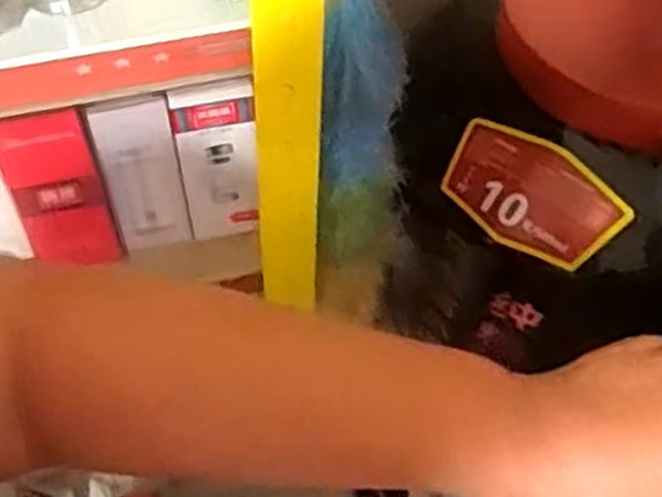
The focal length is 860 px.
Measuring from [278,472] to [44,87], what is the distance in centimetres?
32.0

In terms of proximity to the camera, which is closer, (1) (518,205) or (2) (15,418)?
(2) (15,418)

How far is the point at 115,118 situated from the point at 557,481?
46.5 centimetres

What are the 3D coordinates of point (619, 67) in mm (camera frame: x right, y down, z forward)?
(224, -142, 687)

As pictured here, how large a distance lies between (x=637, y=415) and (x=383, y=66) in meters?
0.262

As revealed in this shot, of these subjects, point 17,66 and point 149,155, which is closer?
point 17,66

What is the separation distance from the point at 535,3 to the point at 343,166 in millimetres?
282

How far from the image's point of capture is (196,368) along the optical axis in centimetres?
30.7

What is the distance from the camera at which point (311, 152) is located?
52.9cm

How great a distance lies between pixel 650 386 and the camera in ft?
1.014

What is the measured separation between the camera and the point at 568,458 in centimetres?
29.9

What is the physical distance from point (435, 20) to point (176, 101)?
369 millimetres

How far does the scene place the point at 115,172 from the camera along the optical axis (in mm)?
705

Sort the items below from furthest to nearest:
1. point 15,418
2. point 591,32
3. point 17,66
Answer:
1. point 591,32
2. point 17,66
3. point 15,418

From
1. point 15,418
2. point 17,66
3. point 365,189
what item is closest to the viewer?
point 15,418

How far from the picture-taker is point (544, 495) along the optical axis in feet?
0.981

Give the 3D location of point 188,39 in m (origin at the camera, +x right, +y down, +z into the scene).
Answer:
(-0.089, -0.131, 0.523)

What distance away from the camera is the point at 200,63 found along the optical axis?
0.544 m

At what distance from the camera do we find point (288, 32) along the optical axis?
46.4cm

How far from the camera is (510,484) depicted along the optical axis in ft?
0.987

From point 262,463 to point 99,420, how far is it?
0.061 metres

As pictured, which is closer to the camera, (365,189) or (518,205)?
(365,189)

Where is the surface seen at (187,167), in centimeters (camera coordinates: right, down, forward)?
(-12.4, -7.0, 72.5)
